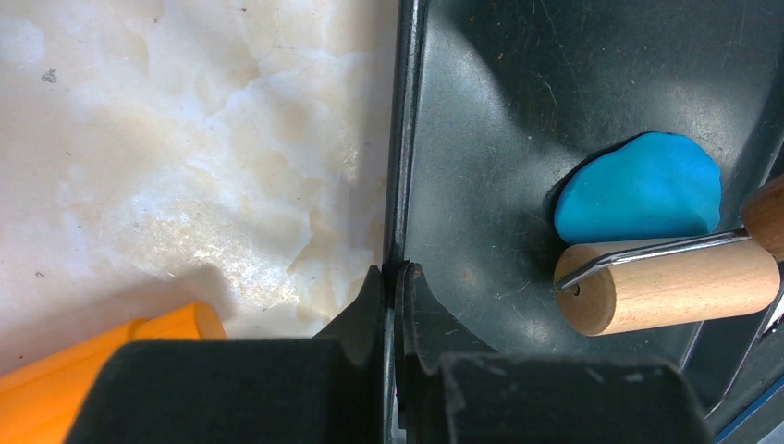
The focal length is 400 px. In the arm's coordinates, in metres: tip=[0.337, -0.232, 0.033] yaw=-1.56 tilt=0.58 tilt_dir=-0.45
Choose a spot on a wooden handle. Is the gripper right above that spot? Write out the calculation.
Wooden handle: pixel (763, 208)
Going straight down, the gripper lands at: (385, 253)
Offset right in the image ≈ 0.116 m
Offset up in the image ≈ 0.029 m
Image right, in the arm's axes = (cos(yaw), sin(yaw)) = (cos(-1.56), sin(-1.56)) = (0.011, -1.000)
Image up, in the arm's axes = (-sin(yaw), cos(yaw)) = (1.000, 0.011)
Move = offset right × image right + offset up × image up = 0.116 × (0.011, -1.000) + 0.029 × (1.000, 0.011) = (0.030, -0.116) m
Target = tip + move = (0.337, -0.232) + (0.030, -0.116) = (0.367, -0.348) m
Distance to move = √(0.030² + (-0.116)²) = 0.120 m
Lined up (within 0.02 m)? 0.120 ≥ 0.02, so no
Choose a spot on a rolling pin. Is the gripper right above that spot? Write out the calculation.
Rolling pin: pixel (635, 284)
Going straight down, the gripper lands at: (385, 253)
Offset right in the image ≈ 0.094 m
Offset up in the image ≈ -0.009 m
Image right, in the arm's axes = (cos(yaw), sin(yaw)) = (cos(-1.56), sin(-1.56)) = (0.011, -1.000)
Image up, in the arm's axes = (-sin(yaw), cos(yaw)) = (1.000, 0.011)
Move = offset right × image right + offset up × image up = 0.094 × (0.011, -1.000) + (-0.009) × (1.000, 0.011) = (-0.008, -0.094) m
Target = tip + move = (0.337, -0.232) + (-0.008, -0.094) = (0.329, -0.326) m
Distance to move = √((-0.008)² + (-0.094)²) = 0.094 m
Lined up (within 0.02 m)? 0.094 ≥ 0.02, so no
